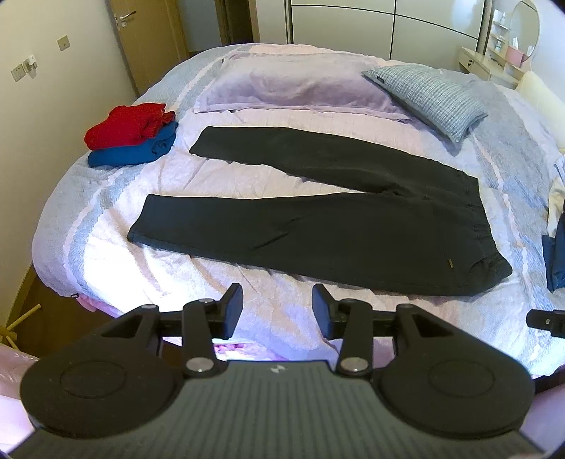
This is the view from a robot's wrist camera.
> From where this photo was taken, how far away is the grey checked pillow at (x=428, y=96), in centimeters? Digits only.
68.5
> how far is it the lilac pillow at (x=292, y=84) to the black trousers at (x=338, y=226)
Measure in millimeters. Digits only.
561
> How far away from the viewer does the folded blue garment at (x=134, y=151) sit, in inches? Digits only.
25.8
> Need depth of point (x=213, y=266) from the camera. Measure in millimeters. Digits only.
479
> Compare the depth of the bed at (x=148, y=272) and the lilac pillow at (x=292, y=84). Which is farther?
lilac pillow
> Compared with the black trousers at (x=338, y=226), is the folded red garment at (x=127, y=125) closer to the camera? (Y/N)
N.
